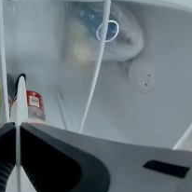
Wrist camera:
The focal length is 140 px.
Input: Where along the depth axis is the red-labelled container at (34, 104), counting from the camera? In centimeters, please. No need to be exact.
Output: Close to 40 centimeters.
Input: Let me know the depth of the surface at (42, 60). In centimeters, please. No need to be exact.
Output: It's roughly 55 centimeters from the lens.
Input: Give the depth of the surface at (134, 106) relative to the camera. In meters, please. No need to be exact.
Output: I'd estimate 0.53 meters.
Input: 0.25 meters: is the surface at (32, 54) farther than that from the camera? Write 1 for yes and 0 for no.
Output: 1
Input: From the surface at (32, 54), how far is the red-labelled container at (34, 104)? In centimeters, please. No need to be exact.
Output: Looks like 24 centimeters.
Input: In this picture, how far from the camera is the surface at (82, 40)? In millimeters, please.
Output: Maybe 443 millimeters.
